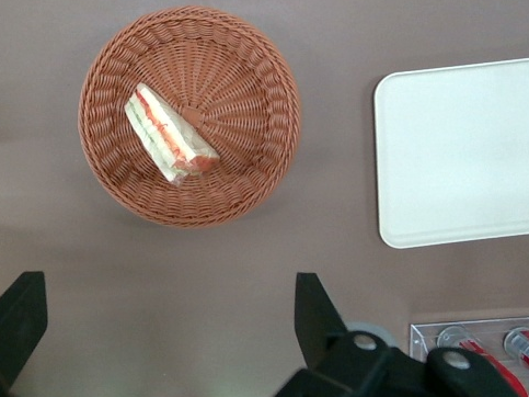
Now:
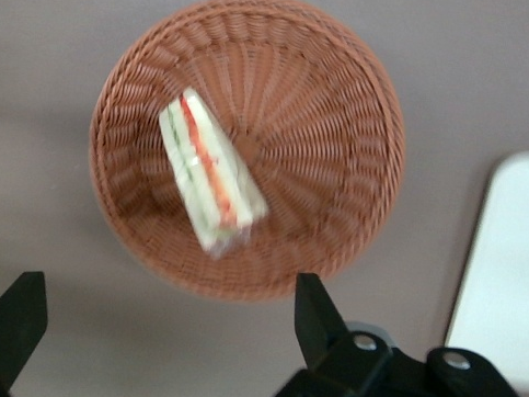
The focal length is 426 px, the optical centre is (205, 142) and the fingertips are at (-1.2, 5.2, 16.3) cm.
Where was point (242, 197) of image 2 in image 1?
[187, 143]
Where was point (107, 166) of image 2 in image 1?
[97, 151]
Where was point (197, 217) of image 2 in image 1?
[161, 163]
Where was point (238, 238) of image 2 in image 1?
[193, 171]
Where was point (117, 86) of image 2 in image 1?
[89, 93]
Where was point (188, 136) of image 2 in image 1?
[146, 114]
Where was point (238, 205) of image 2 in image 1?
[185, 148]
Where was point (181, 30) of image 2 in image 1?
[123, 44]
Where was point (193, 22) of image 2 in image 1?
[129, 37]
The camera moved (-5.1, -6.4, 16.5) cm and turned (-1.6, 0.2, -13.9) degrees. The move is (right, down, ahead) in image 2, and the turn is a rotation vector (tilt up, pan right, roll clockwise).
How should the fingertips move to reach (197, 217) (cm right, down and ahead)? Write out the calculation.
Match in image 1: (161, 163)
Lens distortion: small
Corrected for the turn = (161, 163) rotated by (1.6, -0.2, 13.9) degrees = (157, 140)
Parallax in y = 140 - 217 = -77 px
Pixels from centre = 140 - 142 = -2 px
Depth = (focal length * move down - pixels from centre * move ahead) / parallax = (426 * (-6.4) - (-2) * 16.5) / (-77) = (-2726.4 - (-33)) / (-77) = -2693.4 / (-77) = 35.0 cm
Right of the camera = (x - centre x) * depth / focal length = (197 - 205) * 35.0 / 426 = -0.7 cm
Down from the camera = (y - centre y) * depth / focal length = (217 - 142) * 35.0 / 426 = 6.2 cm
Offset = (right, down, depth) - fingertips = (-0.7, 6.2, 35.0) - (-1.2, 5.2, 16.3) = (0.5, 1.0, 18.7) cm
Between the fingers? no
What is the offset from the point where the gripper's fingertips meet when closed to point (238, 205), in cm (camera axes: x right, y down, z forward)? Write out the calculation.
Match in image 1: (185, 148)
Lens distortion: small
Corrected for the turn = (185, 148) rotated by (1.6, -0.2, 13.9) degrees = (184, 131)
Parallax in y = 131 - 205 = -74 px
Pixels from centre = 131 - 142 = -11 px
Depth = (focal length * move down - pixels from centre * move ahead) / parallax = (426 * (-6.4) - (-11) * 16.5) / (-74) = (-2726.4 - (-181.5)) / (-74) = -2544.9 / (-74) = 34.4 cm
Right of the camera = (x - centre x) * depth / focal length = (238 - 205) * 34.4 / 426 = 2.7 cm
Down from the camera = (y - centre y) * depth / focal length = (205 - 142) * 34.4 / 426 = 5.1 cm
Offset = (right, down, depth) - fingertips = (2.7, 5.1, 34.4) - (-1.2, 5.2, 16.3) = (3.9, -0.1, 18.1) cm
Between the fingers? no
